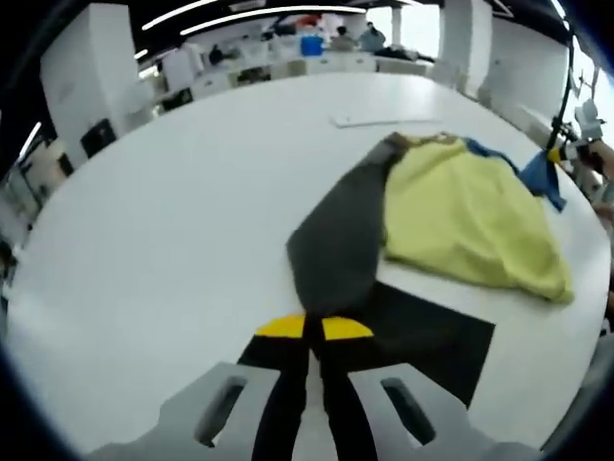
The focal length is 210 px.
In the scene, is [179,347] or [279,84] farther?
[279,84]

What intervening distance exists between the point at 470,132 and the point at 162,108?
3425 millimetres

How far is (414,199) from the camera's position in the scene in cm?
20.2

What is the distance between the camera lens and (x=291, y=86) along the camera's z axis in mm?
589

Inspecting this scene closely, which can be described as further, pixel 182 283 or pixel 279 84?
pixel 279 84

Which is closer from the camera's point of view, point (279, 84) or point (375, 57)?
point (279, 84)

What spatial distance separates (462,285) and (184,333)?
0.232m

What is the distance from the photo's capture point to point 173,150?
1.175 ft

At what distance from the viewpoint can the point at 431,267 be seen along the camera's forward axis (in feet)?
0.491

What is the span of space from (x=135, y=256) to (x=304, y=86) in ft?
2.173

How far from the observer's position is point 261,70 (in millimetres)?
3545

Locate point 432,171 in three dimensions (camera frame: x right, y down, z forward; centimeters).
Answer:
(16.0, -7.5, 23.1)

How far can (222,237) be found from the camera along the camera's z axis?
19.6 centimetres

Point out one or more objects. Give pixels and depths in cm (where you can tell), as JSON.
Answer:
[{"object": "garment", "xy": [462, 221], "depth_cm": 17.6}, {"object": "template", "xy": [423, 340], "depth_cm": 11.3}, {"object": "grey sleeve", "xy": [338, 240]}, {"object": "white table", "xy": [163, 240], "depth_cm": 20.0}]

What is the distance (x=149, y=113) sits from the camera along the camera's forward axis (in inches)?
66.47

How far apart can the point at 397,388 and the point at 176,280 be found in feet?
0.625

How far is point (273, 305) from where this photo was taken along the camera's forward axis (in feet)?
0.493

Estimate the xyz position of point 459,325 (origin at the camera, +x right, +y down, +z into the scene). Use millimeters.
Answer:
(110, 70, 113)
